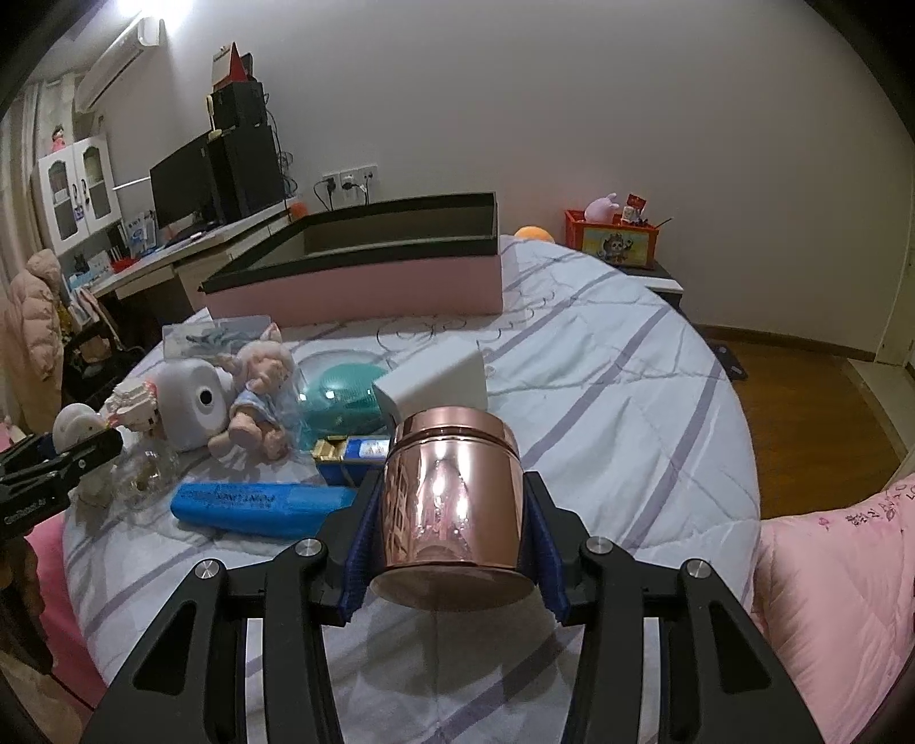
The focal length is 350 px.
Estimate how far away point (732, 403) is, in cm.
16.2
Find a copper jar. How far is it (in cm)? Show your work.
Location: (452, 497)
Edges: (380, 508), (522, 508)
Apparent size = 522 - 380 = 142 px
True size ≈ 3.8 cm
Distance = focal length * true size / apparent size = 350 * 3.8 / 142 = 9.4 cm
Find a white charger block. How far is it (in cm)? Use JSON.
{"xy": [446, 373], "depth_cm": 15.6}
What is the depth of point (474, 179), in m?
1.188
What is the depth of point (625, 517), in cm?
12.2
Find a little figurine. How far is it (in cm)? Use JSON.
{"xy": [262, 365], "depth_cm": 17.7}
